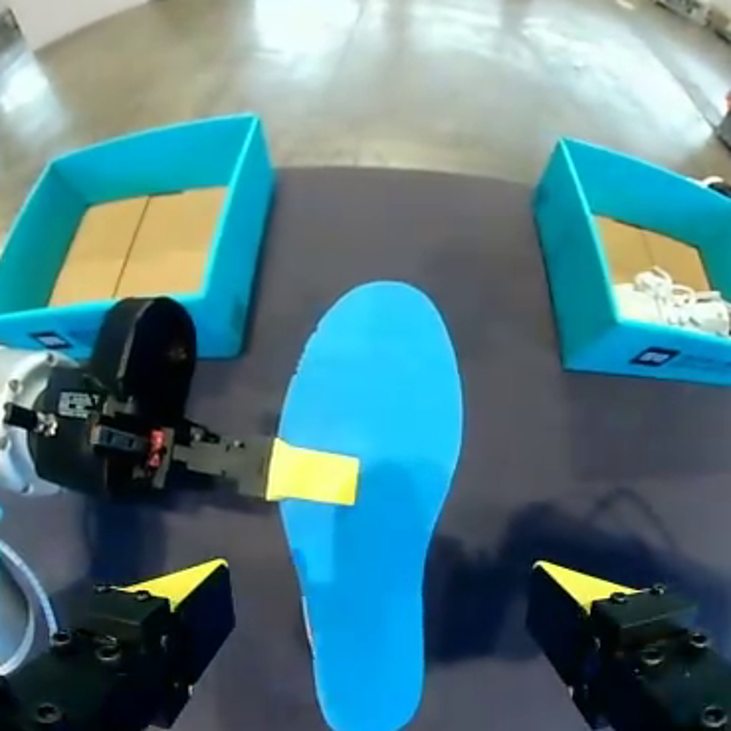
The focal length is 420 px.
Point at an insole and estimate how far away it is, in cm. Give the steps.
Pixel: (365, 506)
Edge pixels: (282, 511), (442, 511)
Size in the image = 442 − 282 = 160 px
Physical size ≈ 7.5 cm
Depth = focal length × physical size / size in the image = 420 × 7.5 / 160 = 19.7 cm
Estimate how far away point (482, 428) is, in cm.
47.9
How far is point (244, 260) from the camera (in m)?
0.461
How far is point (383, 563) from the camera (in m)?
0.188
